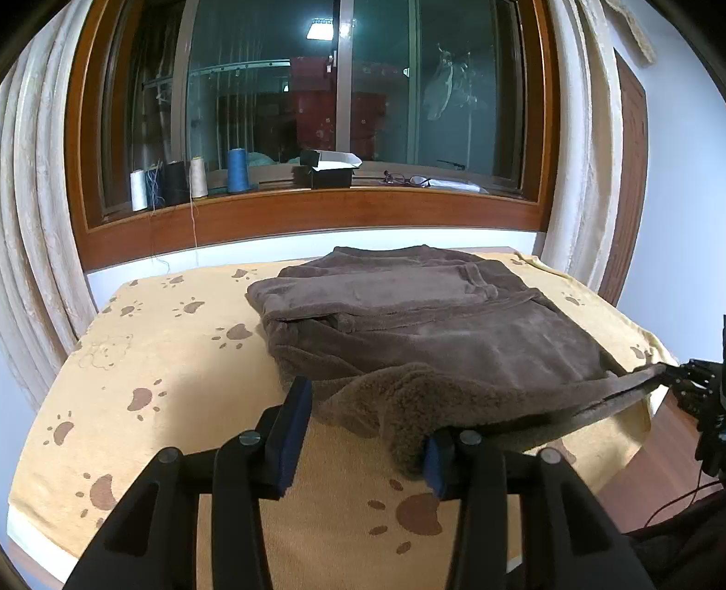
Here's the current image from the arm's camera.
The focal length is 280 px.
The z-distance from the camera to the point at <177, 293> is 48.9cm.
Taking depth into account, the point at <177, 293> and the point at <220, 394> are 32.5cm apart.
The estimated distance from the point at <330, 547> to the point at <275, 128> is 85.5cm.
